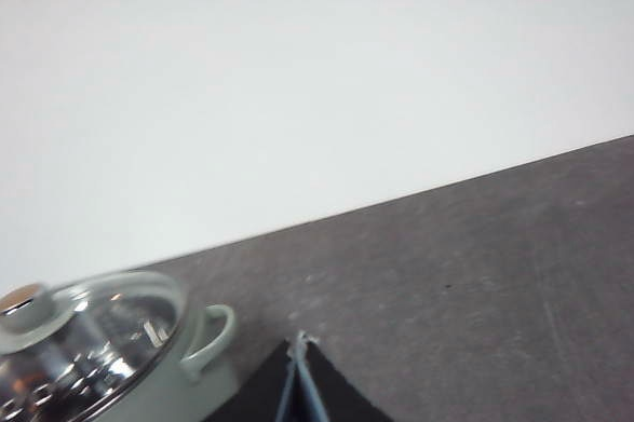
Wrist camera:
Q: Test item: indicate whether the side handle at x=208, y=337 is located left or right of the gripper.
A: left
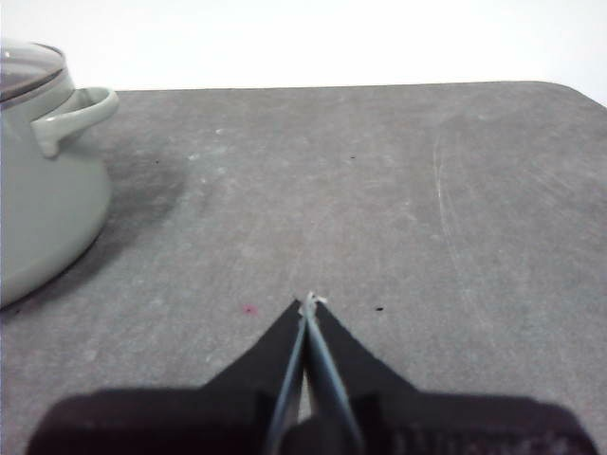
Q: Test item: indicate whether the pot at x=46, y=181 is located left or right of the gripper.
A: left
